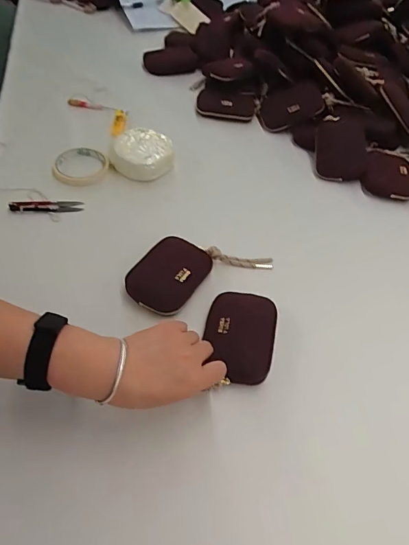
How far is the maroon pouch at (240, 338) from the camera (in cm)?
50.7
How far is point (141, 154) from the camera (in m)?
0.68
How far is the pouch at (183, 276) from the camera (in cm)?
57.5
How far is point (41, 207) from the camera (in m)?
0.63
